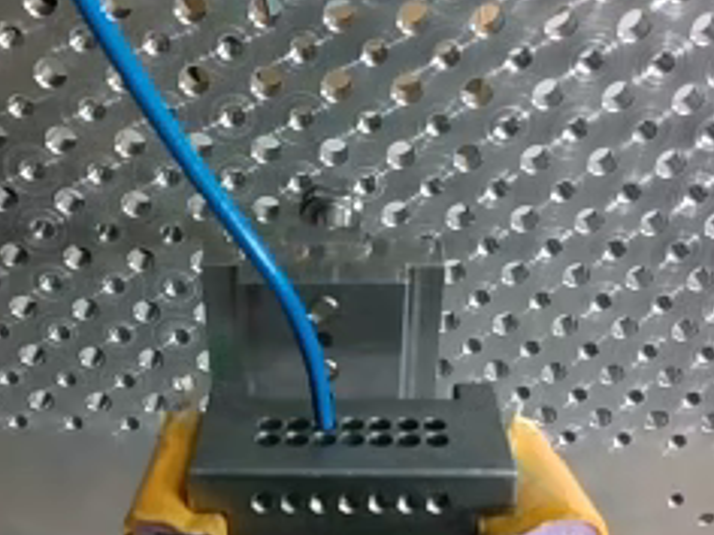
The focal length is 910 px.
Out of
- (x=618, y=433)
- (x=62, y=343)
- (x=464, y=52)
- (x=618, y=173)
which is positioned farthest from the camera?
(x=618, y=433)

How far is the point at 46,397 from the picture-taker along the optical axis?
0.325 meters

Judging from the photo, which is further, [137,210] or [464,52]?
[137,210]

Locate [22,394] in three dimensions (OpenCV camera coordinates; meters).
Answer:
(-0.119, 0.045, 0.320)

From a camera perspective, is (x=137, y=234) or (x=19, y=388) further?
(x=19, y=388)

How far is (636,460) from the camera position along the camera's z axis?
1.120 feet

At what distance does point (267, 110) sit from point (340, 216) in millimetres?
38

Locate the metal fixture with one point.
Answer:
(322,330)

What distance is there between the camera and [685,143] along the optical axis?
0.898 feet

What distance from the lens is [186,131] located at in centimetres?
26.8

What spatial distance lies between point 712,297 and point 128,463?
216 millimetres

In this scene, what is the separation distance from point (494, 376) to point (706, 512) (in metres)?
0.111

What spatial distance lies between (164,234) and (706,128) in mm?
166

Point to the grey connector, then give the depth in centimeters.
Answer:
(346, 451), 11.7 centimeters

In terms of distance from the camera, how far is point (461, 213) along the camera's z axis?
28.6 centimetres

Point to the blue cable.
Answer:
[183, 155]

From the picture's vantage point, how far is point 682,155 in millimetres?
276

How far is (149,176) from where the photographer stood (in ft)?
0.905

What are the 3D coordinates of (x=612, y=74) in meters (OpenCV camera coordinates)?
(0.072, -0.054, 0.262)

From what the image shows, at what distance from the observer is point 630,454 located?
1.114ft

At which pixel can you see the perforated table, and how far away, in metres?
(676, 155), 0.278 metres
